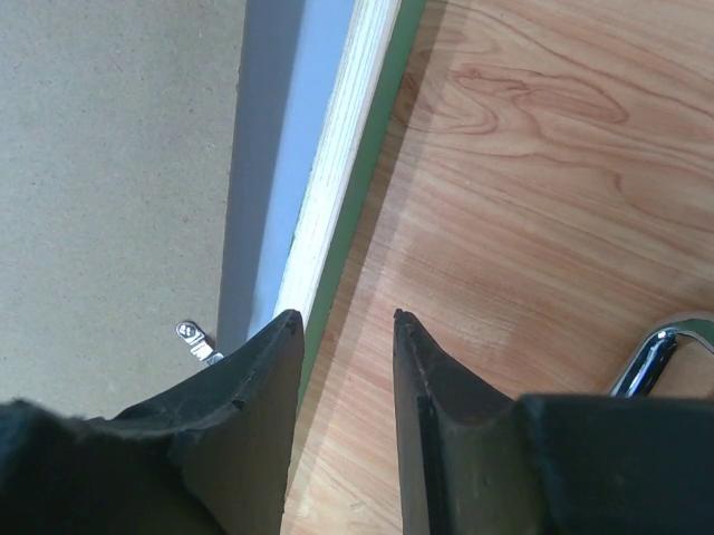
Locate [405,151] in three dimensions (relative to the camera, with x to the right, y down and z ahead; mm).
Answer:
(17, -42, 170)

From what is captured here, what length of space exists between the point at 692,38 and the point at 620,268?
67 millimetres

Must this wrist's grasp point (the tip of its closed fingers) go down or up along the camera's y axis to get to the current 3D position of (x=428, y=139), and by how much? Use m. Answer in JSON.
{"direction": "up", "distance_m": 0.061}

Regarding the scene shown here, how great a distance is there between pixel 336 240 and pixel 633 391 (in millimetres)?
109

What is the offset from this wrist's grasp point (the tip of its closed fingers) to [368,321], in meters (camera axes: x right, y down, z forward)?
(0.009, 0.005, 0.043)

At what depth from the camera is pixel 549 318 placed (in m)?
0.16

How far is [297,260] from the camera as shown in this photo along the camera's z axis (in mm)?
178

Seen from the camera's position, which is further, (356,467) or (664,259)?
(356,467)

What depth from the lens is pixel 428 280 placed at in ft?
0.58

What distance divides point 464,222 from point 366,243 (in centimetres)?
3.9

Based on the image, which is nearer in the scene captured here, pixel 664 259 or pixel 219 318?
pixel 664 259

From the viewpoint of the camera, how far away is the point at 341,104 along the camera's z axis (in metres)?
0.16

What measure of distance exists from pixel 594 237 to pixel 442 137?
5.9 cm

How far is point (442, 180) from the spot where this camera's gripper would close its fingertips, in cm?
6.1

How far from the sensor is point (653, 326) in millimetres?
147

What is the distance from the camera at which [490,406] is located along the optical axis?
0.08m

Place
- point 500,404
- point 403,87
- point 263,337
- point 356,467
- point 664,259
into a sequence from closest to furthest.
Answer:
point 500,404 → point 263,337 → point 664,259 → point 403,87 → point 356,467

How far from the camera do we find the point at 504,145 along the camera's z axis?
155 mm

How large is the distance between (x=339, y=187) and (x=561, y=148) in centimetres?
7.2

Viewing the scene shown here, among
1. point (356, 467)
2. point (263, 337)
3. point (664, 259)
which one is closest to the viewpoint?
point (263, 337)

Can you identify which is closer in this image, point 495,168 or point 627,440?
point 627,440

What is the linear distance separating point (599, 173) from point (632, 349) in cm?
5.8

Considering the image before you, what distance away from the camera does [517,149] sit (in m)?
0.15

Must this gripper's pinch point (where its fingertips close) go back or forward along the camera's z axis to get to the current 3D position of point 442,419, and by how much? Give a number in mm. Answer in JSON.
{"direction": "back", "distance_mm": 84}

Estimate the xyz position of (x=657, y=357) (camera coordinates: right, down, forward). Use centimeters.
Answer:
(9.2, 2.7, 14.4)

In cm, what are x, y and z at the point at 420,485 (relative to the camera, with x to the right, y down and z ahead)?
(1.0, 3.3, 7.2)

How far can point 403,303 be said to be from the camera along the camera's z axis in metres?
0.18
